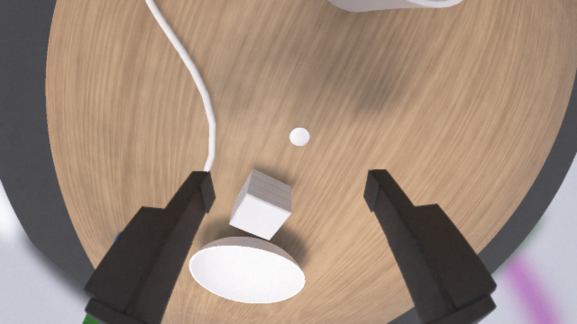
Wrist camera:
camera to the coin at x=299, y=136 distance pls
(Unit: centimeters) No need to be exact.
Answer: 19 centimeters
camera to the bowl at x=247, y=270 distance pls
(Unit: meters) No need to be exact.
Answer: 0.29 meters
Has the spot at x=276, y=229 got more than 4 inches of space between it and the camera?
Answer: Yep
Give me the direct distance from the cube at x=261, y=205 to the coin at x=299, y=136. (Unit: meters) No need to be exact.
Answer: 0.07 meters
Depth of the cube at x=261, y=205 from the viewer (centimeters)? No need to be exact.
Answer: 17 centimeters
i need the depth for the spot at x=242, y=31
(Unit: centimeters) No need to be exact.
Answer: 15 centimeters
